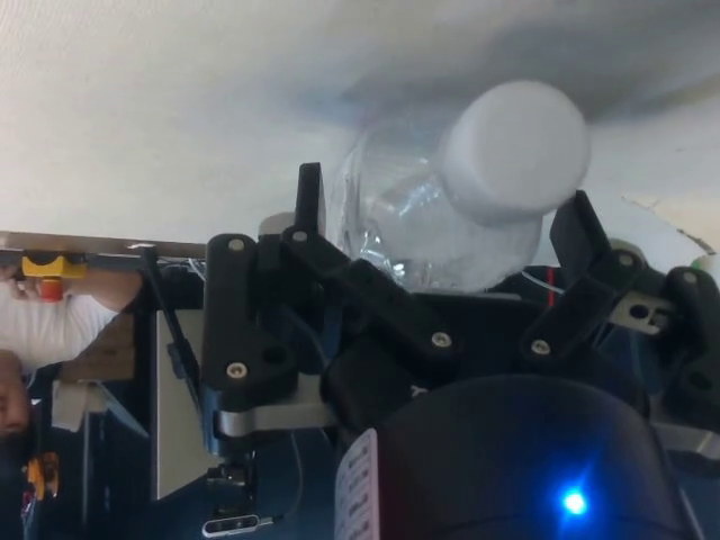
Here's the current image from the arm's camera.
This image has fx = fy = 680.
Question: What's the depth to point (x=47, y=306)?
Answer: 1828 mm.

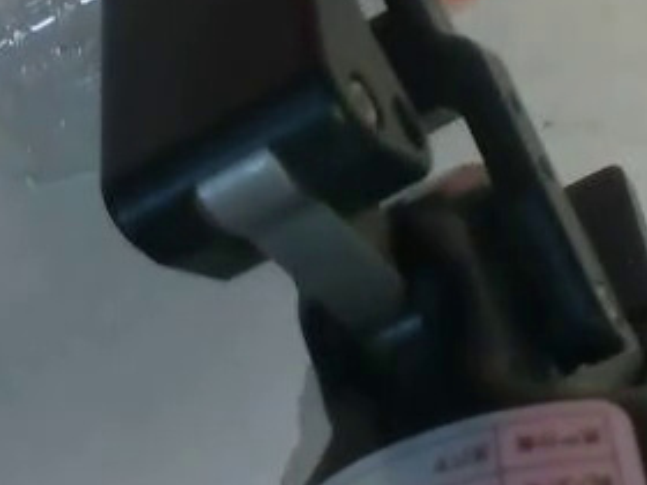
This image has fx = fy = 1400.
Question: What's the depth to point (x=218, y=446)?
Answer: 507 mm.

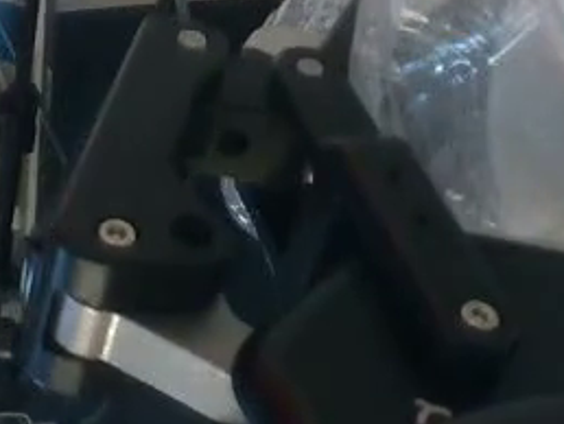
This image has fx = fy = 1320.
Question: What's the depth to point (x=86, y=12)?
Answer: 1810 mm.

